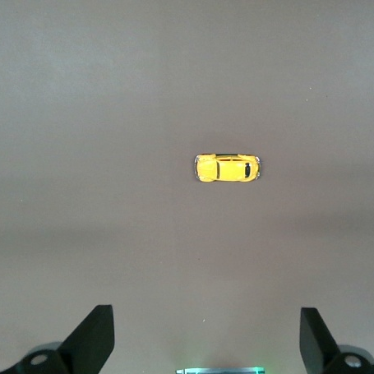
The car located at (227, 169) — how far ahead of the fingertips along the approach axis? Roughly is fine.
Roughly 38 centimeters ahead of the tips.
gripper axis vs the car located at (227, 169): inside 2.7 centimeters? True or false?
false
